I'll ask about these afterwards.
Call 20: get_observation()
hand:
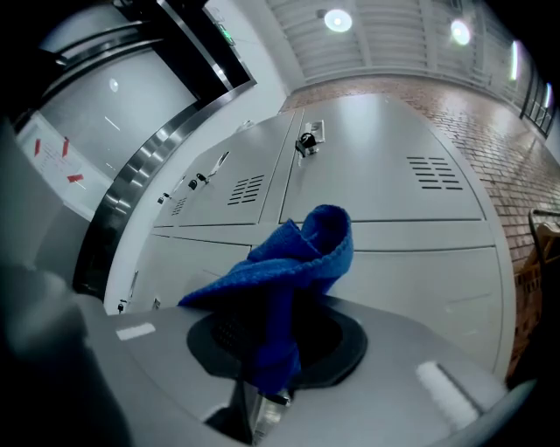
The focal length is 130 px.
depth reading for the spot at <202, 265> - 19 cm
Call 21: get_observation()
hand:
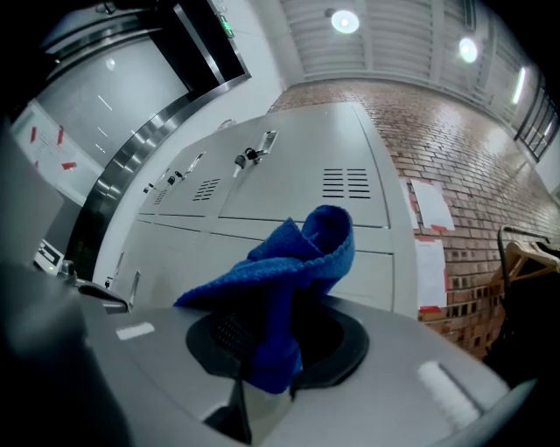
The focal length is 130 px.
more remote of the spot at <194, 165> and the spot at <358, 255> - the spot at <194, 165>
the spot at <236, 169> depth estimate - 28 cm
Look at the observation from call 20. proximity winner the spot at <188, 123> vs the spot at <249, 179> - the spot at <249, 179>
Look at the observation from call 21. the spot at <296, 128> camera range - 31 cm
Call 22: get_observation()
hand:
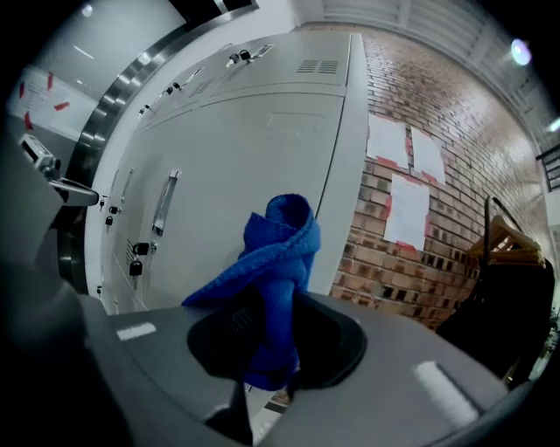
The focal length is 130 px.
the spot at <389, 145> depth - 49 cm
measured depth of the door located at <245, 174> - 14 cm
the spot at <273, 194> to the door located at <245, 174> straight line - 4 cm
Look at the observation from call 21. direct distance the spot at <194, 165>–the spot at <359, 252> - 53 cm
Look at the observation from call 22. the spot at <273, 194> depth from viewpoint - 13 cm
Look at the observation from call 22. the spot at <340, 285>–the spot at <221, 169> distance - 57 cm
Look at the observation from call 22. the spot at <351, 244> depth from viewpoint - 50 cm
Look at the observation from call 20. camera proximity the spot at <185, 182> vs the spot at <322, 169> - the spot at <322, 169>
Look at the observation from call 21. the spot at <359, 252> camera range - 13 cm
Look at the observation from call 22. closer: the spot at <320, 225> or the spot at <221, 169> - the spot at <320, 225>
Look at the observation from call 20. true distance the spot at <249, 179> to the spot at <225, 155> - 23 cm
